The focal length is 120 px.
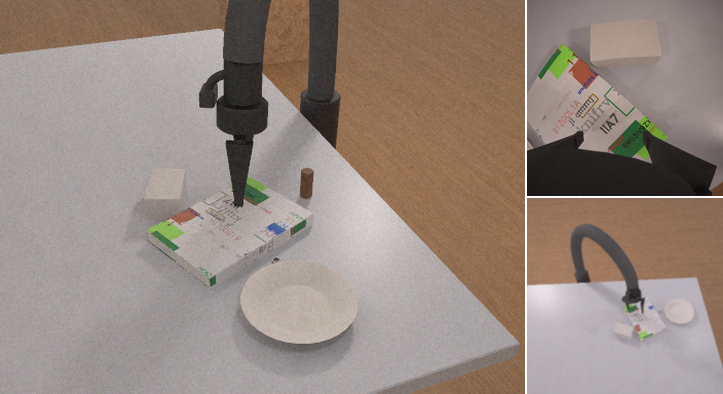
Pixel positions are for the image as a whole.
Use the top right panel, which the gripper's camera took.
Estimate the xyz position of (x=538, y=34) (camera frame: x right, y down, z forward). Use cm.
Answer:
(-18.8, -13.9, 19.6)

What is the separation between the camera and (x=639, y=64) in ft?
0.607

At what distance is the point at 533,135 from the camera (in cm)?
19.8

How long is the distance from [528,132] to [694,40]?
1.252 ft

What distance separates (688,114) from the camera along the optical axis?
0.186 metres

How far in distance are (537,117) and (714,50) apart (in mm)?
350

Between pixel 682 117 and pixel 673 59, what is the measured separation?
97 millimetres

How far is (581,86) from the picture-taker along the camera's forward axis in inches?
6.69

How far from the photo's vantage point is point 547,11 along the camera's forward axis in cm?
19.6

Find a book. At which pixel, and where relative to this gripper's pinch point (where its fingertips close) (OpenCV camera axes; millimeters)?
(585, 108), offset (-42, -34, 20)

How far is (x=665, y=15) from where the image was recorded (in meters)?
0.186

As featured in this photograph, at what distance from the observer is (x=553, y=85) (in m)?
0.172

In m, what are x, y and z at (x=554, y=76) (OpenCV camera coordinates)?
(-0.112, -0.034, 0.172)

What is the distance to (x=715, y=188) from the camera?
956 mm

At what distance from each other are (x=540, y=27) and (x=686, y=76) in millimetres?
315

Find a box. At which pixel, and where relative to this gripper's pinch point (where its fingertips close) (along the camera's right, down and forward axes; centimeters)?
[624, 43], offset (1.6, -11.9, -0.3)
